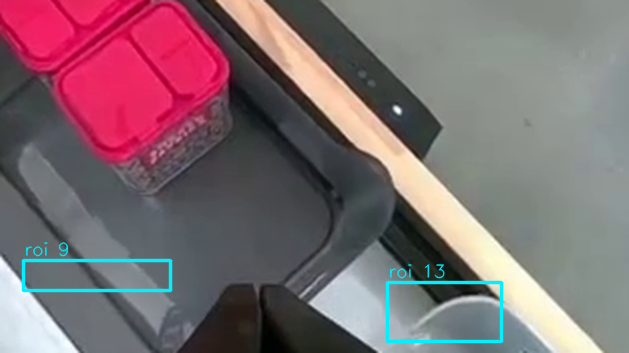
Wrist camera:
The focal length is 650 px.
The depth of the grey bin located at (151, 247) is 32.8 centimetres.
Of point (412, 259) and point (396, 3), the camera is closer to point (412, 259).
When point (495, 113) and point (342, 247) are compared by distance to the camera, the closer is point (342, 247).
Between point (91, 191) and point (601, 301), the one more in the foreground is point (91, 191).
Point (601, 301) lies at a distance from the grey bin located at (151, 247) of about 107.0 centimetres.
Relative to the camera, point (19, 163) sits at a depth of 32.9 centimetres.
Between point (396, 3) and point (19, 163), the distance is 106.0 centimetres.
